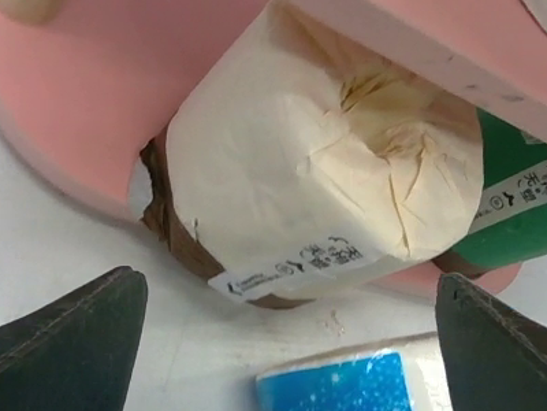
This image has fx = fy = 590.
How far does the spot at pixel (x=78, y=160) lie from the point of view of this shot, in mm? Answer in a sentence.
Relative to the camera, the spot at pixel (x=78, y=160) sits at a depth of 276 mm.
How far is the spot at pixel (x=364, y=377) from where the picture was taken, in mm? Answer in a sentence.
The scene depth at the spot at pixel (x=364, y=377) is 242 mm.
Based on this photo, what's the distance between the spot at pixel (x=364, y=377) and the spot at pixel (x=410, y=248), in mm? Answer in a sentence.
The distance from the spot at pixel (x=364, y=377) to the spot at pixel (x=410, y=248) is 67 mm.
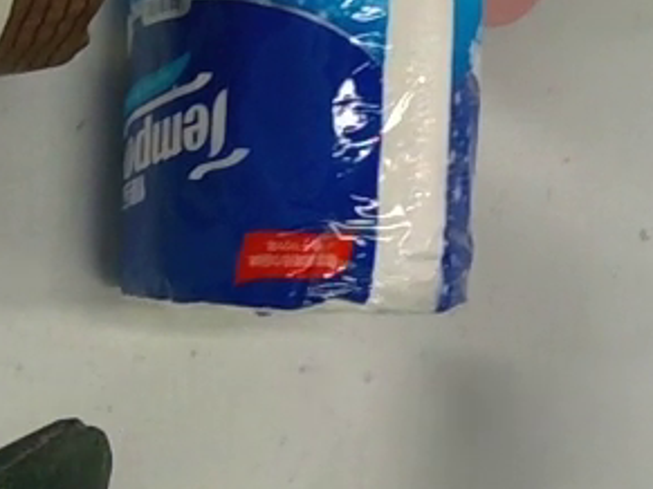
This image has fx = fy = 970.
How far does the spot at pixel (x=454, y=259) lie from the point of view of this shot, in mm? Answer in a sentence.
Relative to the camera, the spot at pixel (x=454, y=259) sits at a depth of 300 mm.
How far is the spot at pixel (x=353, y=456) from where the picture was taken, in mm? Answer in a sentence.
The scene depth at the spot at pixel (x=353, y=456) is 429 mm.
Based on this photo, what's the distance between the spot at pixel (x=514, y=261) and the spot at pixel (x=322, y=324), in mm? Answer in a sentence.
The distance from the spot at pixel (x=514, y=261) to the spot at pixel (x=322, y=324) is 164 mm.
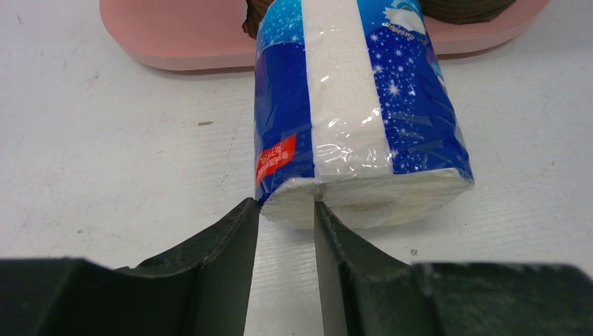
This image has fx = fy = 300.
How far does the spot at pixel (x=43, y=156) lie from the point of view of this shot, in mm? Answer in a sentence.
Relative to the camera, the spot at pixel (x=43, y=156) sits at a depth of 252 mm.
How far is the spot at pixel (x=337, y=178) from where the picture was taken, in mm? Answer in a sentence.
The scene depth at the spot at pixel (x=337, y=178) is 119 mm.
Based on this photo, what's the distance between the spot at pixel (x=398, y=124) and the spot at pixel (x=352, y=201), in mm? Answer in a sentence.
The distance from the spot at pixel (x=398, y=124) to the spot at pixel (x=352, y=201) is 42 mm.
